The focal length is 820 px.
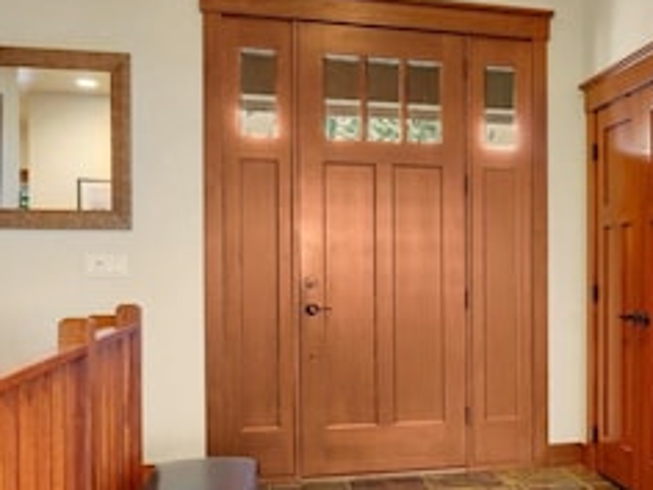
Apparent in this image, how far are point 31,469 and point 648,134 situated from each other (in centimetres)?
299

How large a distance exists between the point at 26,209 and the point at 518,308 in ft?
8.55

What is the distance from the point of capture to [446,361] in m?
4.63

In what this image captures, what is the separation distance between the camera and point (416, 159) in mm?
4605

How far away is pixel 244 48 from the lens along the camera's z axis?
457cm

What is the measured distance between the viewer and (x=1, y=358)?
4496 millimetres

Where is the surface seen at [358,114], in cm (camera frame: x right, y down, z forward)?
(20, -72, 459)

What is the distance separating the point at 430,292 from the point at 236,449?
132 centimetres

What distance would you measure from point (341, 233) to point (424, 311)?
632 millimetres

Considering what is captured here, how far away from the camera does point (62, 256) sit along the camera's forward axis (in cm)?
452

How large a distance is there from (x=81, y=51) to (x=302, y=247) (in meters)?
1.47

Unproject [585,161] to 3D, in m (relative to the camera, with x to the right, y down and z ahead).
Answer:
(1.52, -0.49, 4.61)

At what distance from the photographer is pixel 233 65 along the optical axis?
15.0ft

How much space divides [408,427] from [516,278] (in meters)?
1.04

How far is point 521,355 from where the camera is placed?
15.3 feet

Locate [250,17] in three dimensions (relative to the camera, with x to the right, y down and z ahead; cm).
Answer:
(-36, -121, 457)

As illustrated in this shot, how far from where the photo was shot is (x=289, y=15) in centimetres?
456

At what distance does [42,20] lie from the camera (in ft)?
14.8
